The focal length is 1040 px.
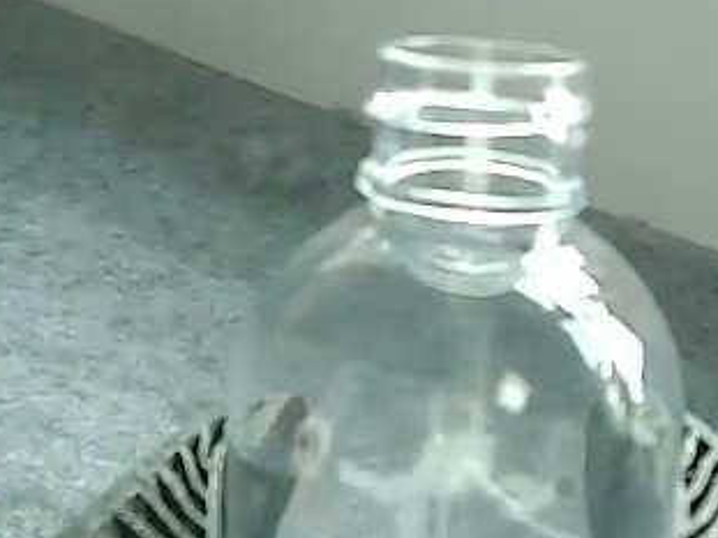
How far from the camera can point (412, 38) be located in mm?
496

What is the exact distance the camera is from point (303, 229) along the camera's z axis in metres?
0.43

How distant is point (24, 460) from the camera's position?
0.968ft

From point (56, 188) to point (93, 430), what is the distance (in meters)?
0.14

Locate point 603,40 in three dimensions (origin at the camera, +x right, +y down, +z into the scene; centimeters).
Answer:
(10.9, -10.2, 45.3)

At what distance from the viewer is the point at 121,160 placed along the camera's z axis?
451 millimetres

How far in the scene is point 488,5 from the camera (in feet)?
1.55

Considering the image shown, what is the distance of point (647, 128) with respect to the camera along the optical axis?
45.9cm

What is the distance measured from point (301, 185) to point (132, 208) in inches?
2.99

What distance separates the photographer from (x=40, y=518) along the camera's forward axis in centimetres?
27.9

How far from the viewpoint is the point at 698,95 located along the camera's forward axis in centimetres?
44.2

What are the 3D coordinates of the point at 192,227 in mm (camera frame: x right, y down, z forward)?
(-65, -17, 415)

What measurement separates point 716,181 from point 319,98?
205mm

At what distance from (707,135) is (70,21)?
0.35 meters

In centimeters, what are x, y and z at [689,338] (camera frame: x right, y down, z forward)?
(12.9, 2.7, 39.9)

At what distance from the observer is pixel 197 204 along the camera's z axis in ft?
1.41
